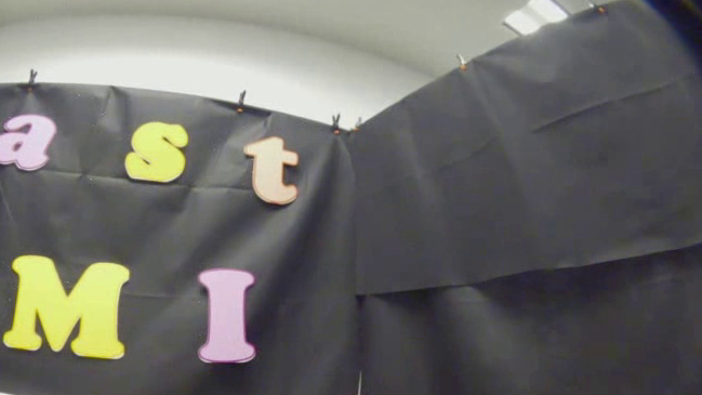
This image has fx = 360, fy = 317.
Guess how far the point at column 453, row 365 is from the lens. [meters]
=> 0.733 m
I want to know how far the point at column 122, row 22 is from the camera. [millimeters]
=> 1125 mm
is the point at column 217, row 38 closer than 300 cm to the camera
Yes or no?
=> yes
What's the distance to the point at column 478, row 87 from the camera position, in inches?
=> 36.5 in
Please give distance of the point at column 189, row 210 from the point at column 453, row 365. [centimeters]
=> 87.0 cm
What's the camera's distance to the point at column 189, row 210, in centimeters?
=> 92.5 cm
